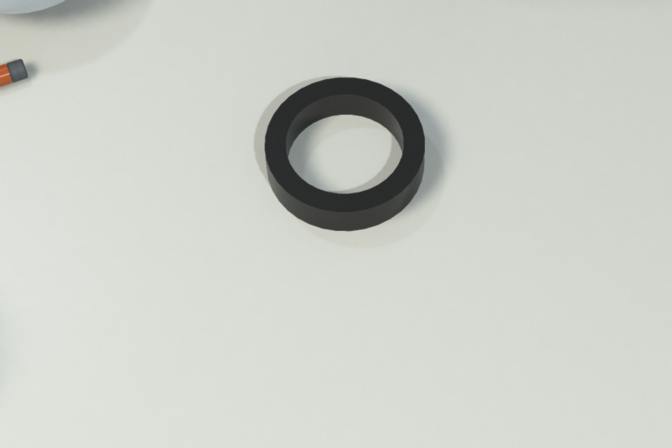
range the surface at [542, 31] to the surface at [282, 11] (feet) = 0.6
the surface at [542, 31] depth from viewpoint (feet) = 4.2
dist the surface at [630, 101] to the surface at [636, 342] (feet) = 0.6
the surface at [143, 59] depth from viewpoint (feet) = 4.2
